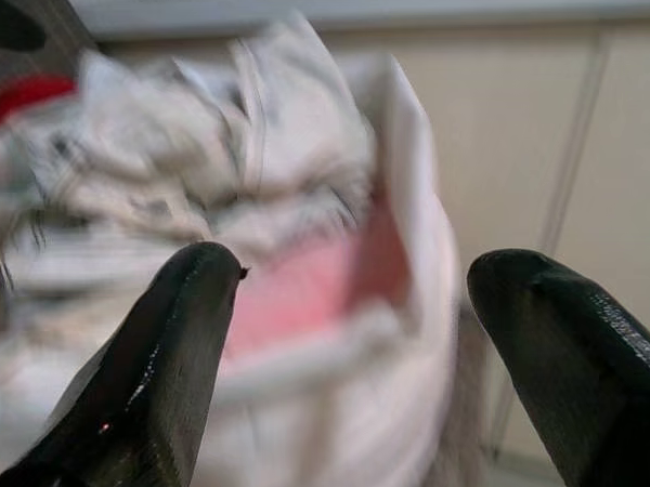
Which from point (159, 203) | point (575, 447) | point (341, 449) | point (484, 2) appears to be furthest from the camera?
point (484, 2)

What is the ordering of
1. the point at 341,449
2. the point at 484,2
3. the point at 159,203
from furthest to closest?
the point at 484,2 > the point at 159,203 > the point at 341,449

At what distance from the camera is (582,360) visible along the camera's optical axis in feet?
0.216

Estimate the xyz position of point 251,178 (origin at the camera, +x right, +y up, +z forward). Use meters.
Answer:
(-0.054, 0.048, 0.320)

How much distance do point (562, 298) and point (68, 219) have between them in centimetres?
28.9

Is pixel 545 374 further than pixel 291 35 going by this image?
No

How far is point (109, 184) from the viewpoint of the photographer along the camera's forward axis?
0.925 feet

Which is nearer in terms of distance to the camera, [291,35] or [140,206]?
[140,206]

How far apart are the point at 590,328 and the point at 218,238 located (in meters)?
0.269

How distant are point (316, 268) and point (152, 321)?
9.44 inches

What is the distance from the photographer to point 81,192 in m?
0.276

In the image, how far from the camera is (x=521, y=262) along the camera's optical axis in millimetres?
87

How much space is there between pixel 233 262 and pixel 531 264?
2.53 inches

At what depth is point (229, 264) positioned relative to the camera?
10.0 cm

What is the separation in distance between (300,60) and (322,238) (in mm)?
150

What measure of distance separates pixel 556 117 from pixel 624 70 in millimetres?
64

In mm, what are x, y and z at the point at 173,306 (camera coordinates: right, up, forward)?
(-24, -10, 70)

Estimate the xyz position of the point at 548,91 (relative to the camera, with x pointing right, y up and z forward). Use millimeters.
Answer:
(216, 147, 420)

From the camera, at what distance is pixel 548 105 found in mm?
426

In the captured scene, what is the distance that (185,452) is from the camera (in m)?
0.070

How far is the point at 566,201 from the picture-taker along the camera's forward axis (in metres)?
0.469

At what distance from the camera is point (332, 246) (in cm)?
32.0
